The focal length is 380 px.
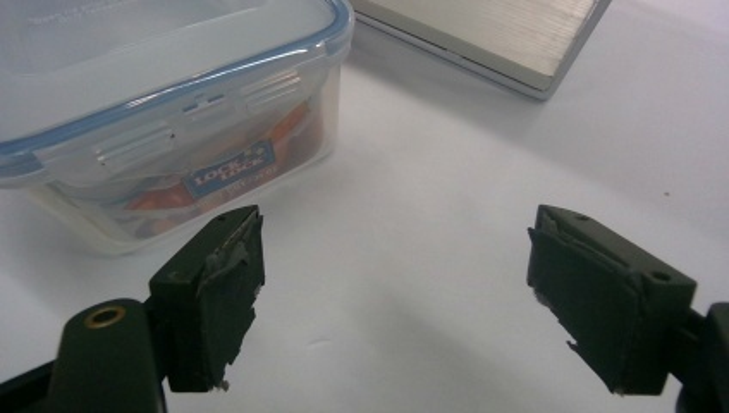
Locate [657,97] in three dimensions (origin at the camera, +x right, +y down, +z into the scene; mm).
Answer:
(173, -64, 218)

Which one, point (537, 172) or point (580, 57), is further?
point (580, 57)

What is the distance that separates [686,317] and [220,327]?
0.083 metres

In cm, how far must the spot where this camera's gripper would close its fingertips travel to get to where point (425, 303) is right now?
4.7

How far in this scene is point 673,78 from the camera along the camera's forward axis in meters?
0.228

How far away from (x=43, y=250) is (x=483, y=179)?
0.191 meters

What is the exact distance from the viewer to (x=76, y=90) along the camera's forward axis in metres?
0.195

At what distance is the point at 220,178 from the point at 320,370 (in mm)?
82

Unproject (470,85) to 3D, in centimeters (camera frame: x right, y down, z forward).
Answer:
(6.1, -6.9, 21.2)

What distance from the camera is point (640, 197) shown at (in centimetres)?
17.9

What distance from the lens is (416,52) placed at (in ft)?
0.738

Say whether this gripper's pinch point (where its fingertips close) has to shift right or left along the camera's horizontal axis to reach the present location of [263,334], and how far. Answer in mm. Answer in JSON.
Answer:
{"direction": "left", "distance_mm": 45}

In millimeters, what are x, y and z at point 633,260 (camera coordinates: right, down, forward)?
(50, 10, 69)

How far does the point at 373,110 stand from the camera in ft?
0.650

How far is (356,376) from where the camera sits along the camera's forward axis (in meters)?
0.129

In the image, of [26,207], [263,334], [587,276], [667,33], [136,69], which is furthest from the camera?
[667,33]

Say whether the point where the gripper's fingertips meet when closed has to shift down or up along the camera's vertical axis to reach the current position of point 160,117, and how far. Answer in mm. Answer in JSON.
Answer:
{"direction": "up", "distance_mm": 31}

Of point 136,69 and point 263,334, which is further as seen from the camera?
point 136,69

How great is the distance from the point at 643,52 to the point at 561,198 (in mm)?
145

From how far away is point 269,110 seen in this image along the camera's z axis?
133 millimetres

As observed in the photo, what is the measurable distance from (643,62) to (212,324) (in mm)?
287

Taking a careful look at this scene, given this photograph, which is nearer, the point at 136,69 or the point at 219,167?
the point at 219,167

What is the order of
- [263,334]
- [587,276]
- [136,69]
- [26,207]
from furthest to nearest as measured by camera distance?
[136,69] > [26,207] > [263,334] > [587,276]

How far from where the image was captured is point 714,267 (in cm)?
16.2

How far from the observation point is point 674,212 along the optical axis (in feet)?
0.578

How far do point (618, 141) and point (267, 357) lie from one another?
0.661 feet

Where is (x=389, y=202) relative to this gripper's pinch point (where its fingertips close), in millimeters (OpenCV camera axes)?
(3, -8, 56)
